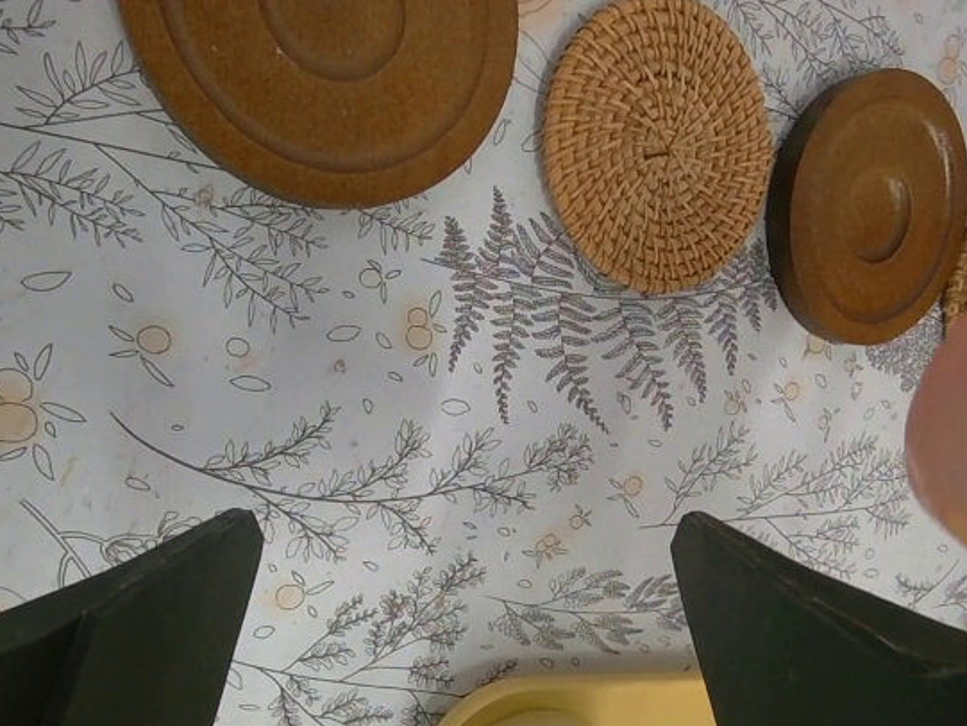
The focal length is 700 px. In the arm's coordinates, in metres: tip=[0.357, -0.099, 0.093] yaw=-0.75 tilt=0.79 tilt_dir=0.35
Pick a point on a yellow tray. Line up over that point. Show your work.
Yellow tray: pixel (653, 719)
Going straight down, the gripper lands at: (357, 452)
Gap right in the image ≈ 0.126 m
Gap up in the image ≈ -0.128 m
Image right, in the arm's axes = (cos(yaw), sin(yaw)) = (cos(-0.75), sin(-0.75)) = (0.732, -0.682)
Image up, in the arm's axes = (-sin(yaw), cos(yaw)) = (0.682, 0.732)
Move = gap right × image right + gap up × image up = 0.126 × (0.732, -0.682) + (-0.128) × (0.682, 0.732) = (0.005, -0.180) m
New position = tip + move = (0.357, -0.099) + (0.005, -0.180) = (0.362, -0.279) m
Length of the move = √(0.005² + (-0.180)²) = 0.180 m
Already lined up (within 0.02 m)? 0.180 ≥ 0.02, so no
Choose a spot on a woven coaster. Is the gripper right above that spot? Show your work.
Woven coaster: pixel (653, 138)
Going straight down, the gripper lands at: (357, 452)
Gap right in the image ≈ 0.104 m
Gap up in the image ≈ 0.104 m
Image right, in the arm's axes = (cos(yaw), sin(yaw)) = (cos(-0.75), sin(-0.75)) = (0.732, -0.682)
Image up, in the arm's axes = (-sin(yaw), cos(yaw)) = (0.682, 0.732)
Move = gap right × image right + gap up × image up = 0.104 × (0.732, -0.682) + 0.104 × (0.682, 0.732) = (0.147, 0.005) m
New position = tip + move = (0.357, -0.099) + (0.147, 0.005) = (0.504, -0.094) m
Length of the move = √(0.147² + 0.005²) = 0.147 m
Lined up (within 0.02 m)? 0.147 ≥ 0.02, so no
